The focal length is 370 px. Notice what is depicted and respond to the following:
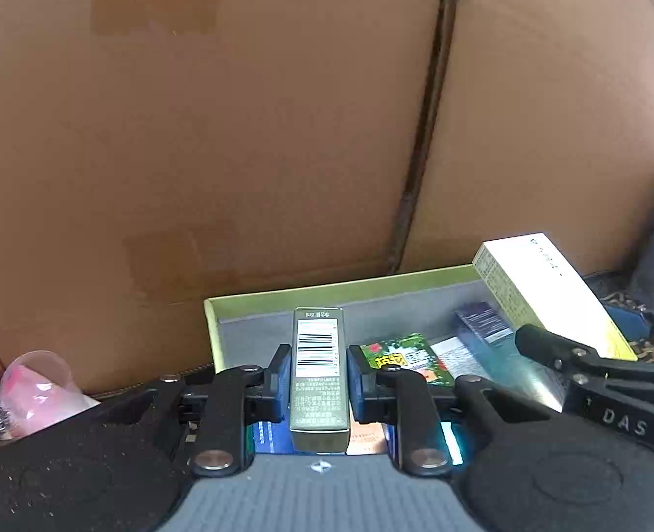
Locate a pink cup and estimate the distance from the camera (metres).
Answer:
(39, 386), 0.205 metres

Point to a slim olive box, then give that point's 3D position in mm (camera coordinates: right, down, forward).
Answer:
(318, 374), at (-3, 38, 123)

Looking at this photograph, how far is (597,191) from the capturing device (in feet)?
1.094

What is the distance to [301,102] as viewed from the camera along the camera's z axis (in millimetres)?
193

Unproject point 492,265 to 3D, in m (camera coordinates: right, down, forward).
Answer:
(0.098, -0.001, 0.201)

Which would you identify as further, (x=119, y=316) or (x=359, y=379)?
(x=119, y=316)

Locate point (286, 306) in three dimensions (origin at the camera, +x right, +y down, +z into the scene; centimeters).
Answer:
(-2.6, 2.6, 23.3)

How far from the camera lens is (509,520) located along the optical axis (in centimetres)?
3.9

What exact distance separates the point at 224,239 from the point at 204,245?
0.014 m

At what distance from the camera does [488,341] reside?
266 mm

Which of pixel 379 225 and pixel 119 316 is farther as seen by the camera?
pixel 379 225

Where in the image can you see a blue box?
(484,323)

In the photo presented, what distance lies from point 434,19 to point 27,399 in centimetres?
39.7

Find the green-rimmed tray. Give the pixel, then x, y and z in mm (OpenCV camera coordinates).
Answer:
[326,293], at (-1, 18, 239)

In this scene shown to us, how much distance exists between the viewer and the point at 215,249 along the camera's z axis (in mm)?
225

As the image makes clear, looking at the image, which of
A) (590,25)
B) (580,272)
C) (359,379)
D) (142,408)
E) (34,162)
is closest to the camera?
(142,408)

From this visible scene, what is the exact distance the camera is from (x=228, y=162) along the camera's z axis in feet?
0.646

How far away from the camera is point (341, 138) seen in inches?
8.53

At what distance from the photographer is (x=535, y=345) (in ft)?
0.525

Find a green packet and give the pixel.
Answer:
(406, 357)

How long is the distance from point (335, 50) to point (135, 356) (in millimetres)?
249

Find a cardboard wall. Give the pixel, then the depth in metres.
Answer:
[179, 129], 0.175 metres

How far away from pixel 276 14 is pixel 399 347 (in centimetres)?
24.1
